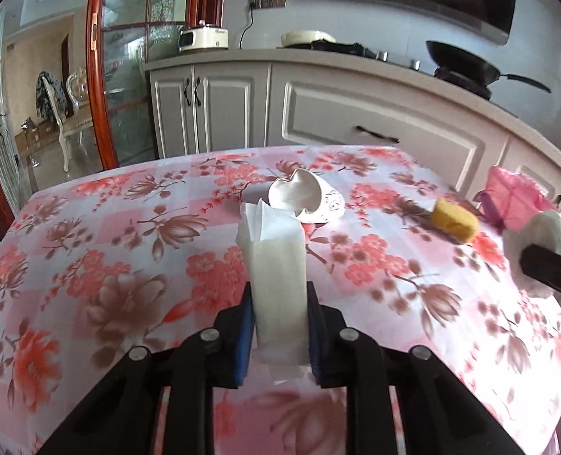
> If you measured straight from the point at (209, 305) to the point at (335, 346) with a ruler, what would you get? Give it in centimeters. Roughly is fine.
12 centimeters
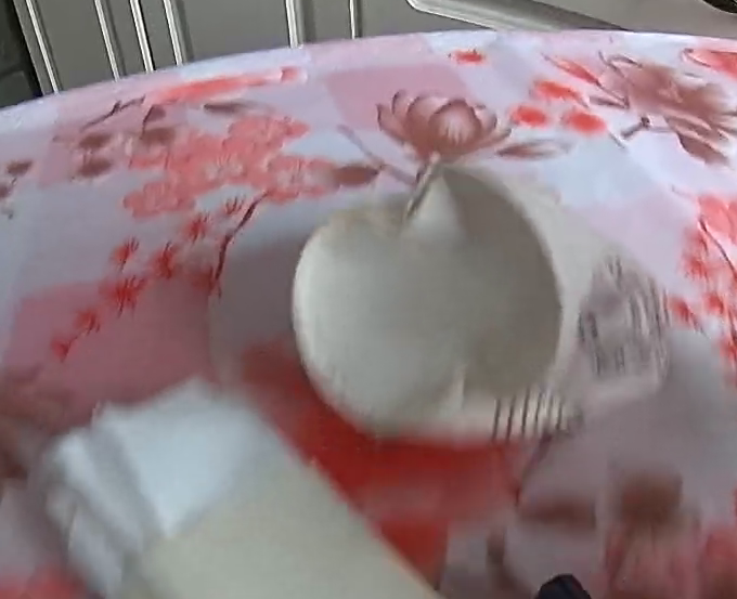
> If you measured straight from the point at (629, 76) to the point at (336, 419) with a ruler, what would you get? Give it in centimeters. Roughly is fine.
23 centimeters
